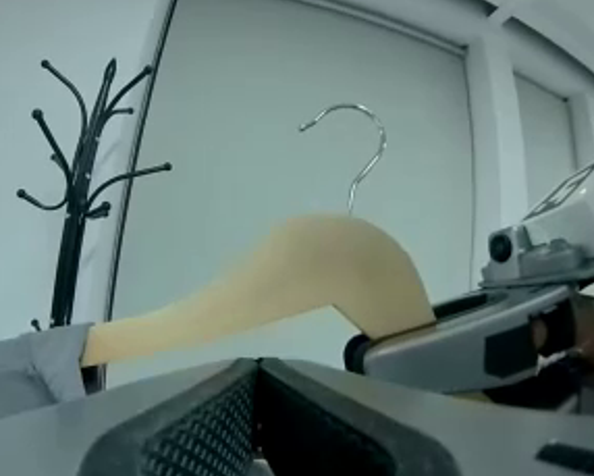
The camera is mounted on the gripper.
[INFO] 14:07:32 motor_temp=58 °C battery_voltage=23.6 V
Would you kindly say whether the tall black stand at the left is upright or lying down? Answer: Upright.
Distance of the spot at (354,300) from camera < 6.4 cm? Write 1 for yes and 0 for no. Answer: 0
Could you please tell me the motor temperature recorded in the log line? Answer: The recorded motor temperature is 58 °C.
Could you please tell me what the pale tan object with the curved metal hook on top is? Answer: It is a clothes hanger.
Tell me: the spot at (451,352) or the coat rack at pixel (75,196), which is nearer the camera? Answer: Comparing the spot at (451,352) and the coat rack at pixel (75,196), the smaller distance from the camera belongs to the spot at (451,352).
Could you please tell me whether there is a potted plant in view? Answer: No, there is no potted plant in view.
